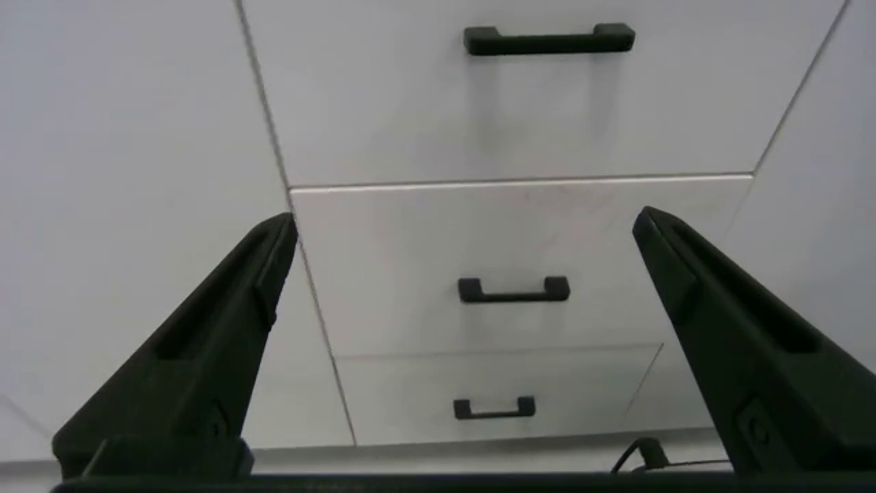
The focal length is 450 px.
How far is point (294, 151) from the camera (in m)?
0.308
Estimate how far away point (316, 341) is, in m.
0.441
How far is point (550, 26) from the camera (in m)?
0.267
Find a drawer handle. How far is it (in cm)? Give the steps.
Pixel: (612, 36)
Edge pixels: (464, 41), (634, 37)
Size in pixels = sqrt((634 - 464)**2 + (41 - 37)**2) = 170 px
Real size ~ 10.0 cm
Distance = focal length * real size / size in pixels = 450 * 10.0 / 170 = 26.5 cm
